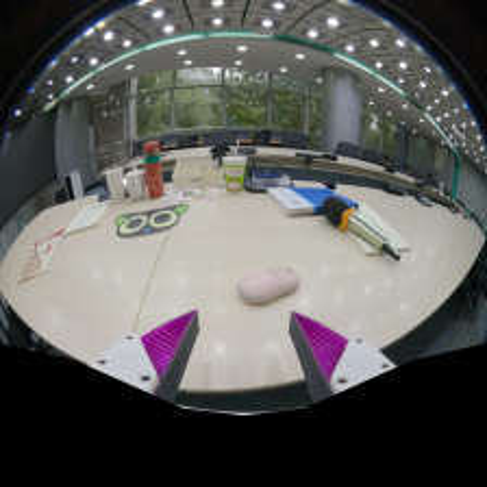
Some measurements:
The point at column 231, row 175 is 7.3 centimetres above the table.
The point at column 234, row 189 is 2.2 centimetres above the table.
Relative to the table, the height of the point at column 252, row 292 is 2.1 centimetres.
